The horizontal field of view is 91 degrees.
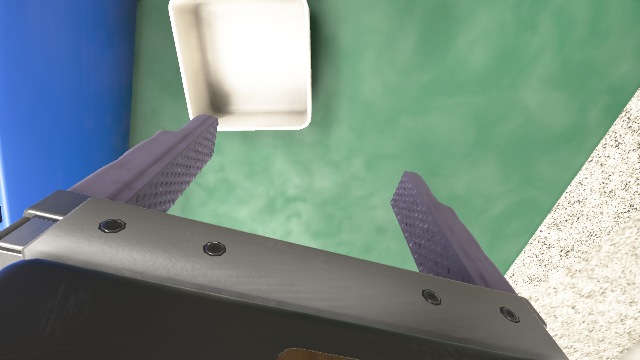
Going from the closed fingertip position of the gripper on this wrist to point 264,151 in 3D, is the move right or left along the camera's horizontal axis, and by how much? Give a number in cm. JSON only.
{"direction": "left", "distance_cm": 4.7}

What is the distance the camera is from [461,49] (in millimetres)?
260

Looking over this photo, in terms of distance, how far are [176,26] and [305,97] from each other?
0.357 ft

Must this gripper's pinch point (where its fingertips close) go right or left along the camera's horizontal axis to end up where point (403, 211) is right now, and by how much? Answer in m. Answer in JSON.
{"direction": "right", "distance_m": 0.052}

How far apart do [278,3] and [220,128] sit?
0.346 ft

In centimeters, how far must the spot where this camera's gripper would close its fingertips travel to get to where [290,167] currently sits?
12.1

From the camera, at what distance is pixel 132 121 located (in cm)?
28.3

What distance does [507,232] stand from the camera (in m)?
0.34

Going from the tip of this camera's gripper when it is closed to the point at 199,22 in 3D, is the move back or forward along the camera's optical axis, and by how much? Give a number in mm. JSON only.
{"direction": "forward", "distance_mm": 60}

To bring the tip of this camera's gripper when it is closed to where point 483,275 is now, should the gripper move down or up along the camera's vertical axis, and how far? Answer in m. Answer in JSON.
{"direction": "down", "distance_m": 0.043}

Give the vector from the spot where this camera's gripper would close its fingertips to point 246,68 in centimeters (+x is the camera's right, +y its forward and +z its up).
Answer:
(-5.5, 7.7, 8.3)

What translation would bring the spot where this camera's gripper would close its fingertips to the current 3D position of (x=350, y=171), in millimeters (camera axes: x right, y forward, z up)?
(36, 122, -2)

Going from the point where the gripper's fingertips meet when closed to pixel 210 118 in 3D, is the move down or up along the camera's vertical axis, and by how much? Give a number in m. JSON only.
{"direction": "up", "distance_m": 0.023}

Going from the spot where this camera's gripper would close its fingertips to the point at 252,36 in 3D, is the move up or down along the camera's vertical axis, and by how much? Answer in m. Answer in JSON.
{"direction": "up", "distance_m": 0.105}

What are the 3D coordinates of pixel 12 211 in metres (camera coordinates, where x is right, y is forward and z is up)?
(-0.172, 0.176, -0.018)

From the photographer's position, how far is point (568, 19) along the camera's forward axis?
25.1 cm

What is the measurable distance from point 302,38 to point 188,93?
0.325 ft

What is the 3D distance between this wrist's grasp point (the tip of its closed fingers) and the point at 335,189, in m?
0.13

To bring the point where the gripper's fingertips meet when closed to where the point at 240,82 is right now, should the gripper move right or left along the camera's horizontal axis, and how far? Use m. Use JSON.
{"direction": "left", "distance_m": 0.062}

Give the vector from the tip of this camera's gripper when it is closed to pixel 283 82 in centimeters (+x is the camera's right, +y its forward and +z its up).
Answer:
(-2.5, 8.2, 7.3)
